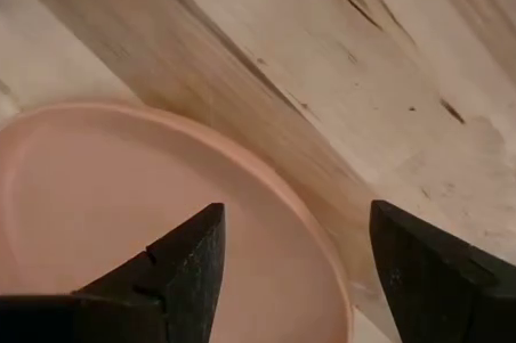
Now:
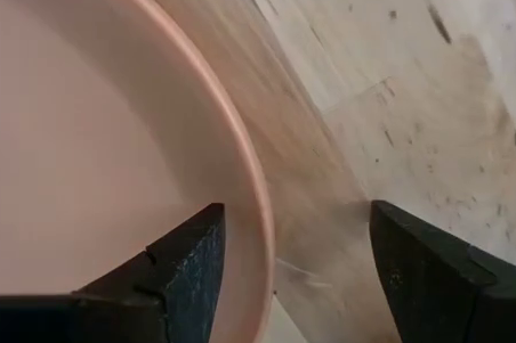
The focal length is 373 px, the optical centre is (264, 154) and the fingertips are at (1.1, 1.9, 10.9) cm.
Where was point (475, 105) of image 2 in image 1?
[495, 164]
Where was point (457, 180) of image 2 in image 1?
[490, 218]
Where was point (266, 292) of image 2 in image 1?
[345, 306]
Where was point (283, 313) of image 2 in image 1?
[367, 322]
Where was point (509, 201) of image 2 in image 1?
out of view
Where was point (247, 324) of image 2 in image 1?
[340, 333]
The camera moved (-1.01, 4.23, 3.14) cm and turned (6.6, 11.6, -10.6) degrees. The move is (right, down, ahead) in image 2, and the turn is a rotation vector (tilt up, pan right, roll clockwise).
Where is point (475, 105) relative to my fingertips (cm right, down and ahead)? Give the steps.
Match in image 1: (495, 164)
Lens distortion: small
Without the rotation = (495, 164) rotated by (-6.6, -11.6, 10.6) degrees = (395, 237)
Shift in y = 237 - 105 = 132 px
Pixels from centre = 237 - 154 = 83 px
Depth = (focal length × move down - pixels from centre × move ahead) / shift = (373 × 4.23 - 83 × 3.14) / 132 = (1577.79 - 260.62) / 132 = 1317.17 / 132 = 10.0 cm
Right of the camera = (x - centre x) × depth / focal length = (475 - 264) × 10.0 / 373 = 5.7 cm
Down from the camera = (y - centre y) × depth / focal length = (105 - 154) × 10.0 / 373 = -1.3 cm
From the fingertips = (right, down, depth) - fingertips = (5.7, -1.3, 10.0) - (1.1, 1.9, 10.9) = (4.6, -3.2, -0.9) cm
Between the fingers? no
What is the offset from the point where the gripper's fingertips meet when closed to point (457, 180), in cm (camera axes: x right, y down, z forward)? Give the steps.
Match in image 1: (490, 218)
Lens distortion: small
Without the rotation = (490, 218) rotated by (-6.6, -11.6, 10.6) degrees = (384, 287)
Shift in y = 287 - 180 = 107 px
Pixels from centre = 287 - 154 = 133 px
Depth = (focal length × move down - pixels from centre × move ahead) / shift = (373 × 4.23 - 133 × 3.14) / 107 = (1577.79 - 417.62) / 107 = 1160.17 / 107 = 10.8 cm
Right of the camera = (x - centre x) × depth / focal length = (457 - 264) × 10.8 / 373 = 5.6 cm
Down from the camera = (y - centre y) × depth / focal length = (180 - 154) × 10.8 / 373 = 0.8 cm
From the fingertips = (right, down, depth) - fingertips = (5.6, 0.8, 10.8) - (1.1, 1.9, 10.9) = (4.5, -1.1, -0.1) cm
Between the fingers? maybe
